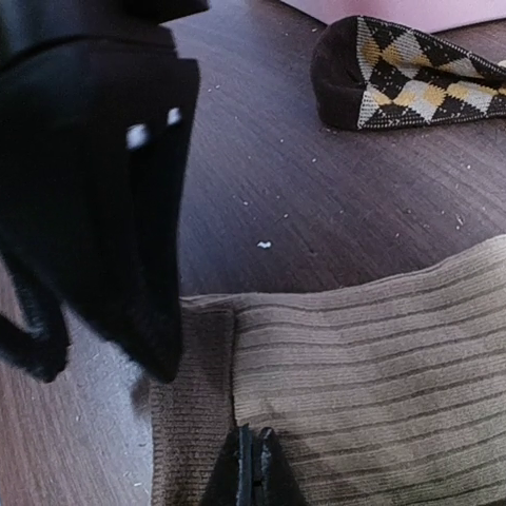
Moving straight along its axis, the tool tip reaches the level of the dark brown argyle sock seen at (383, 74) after 13 centimetres.
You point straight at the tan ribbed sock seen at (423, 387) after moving 5 centimetres right and 2 centimetres up.
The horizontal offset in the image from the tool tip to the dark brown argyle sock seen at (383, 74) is 7 centimetres right.
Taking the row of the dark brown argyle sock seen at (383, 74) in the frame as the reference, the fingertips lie below it.
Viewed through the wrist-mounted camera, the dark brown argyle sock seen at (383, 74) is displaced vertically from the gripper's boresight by 11 centimetres up.
